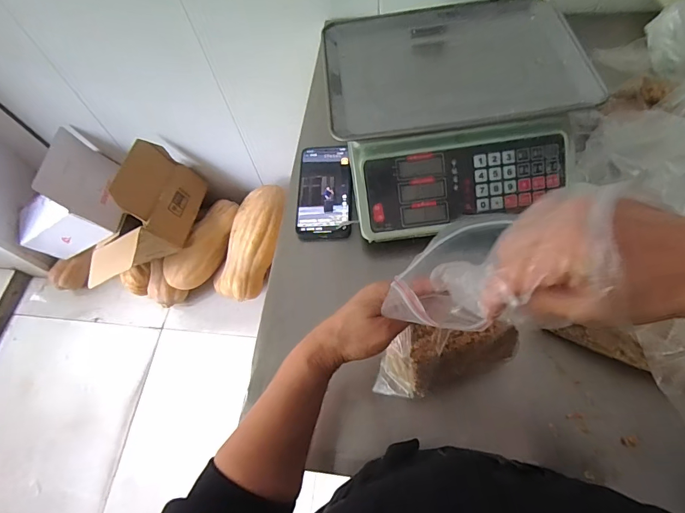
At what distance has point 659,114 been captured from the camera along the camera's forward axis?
45.8 centimetres

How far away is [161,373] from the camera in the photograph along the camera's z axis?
133.3cm

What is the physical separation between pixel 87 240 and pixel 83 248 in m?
0.056

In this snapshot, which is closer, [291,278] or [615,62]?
[291,278]

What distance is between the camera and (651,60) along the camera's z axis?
1.834ft

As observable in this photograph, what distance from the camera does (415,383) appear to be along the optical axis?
1.357ft

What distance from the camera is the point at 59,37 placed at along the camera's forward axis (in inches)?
36.99

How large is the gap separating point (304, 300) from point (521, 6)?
52.0 centimetres

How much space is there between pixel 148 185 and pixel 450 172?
934mm

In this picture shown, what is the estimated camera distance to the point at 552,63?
0.507 m

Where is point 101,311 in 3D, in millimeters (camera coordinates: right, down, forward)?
(-875, 198, 1441)

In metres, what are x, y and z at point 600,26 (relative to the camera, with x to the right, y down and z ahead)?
(0.403, -0.360, 0.618)

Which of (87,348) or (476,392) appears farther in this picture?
(87,348)

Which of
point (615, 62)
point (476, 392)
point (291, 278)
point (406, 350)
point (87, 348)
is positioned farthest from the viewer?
point (87, 348)

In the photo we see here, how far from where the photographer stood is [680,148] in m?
0.433

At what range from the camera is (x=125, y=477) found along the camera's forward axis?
1.216 meters

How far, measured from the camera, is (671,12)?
0.523 m

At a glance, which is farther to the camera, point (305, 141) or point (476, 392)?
point (305, 141)

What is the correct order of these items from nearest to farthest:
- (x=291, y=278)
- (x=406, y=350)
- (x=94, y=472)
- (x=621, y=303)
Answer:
(x=621, y=303) → (x=406, y=350) → (x=291, y=278) → (x=94, y=472)

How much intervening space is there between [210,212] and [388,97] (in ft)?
2.922

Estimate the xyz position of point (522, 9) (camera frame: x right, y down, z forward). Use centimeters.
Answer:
(25.7, -35.3, 56.5)

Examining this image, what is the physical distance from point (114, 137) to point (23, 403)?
36.02 inches

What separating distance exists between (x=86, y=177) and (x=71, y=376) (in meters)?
0.660
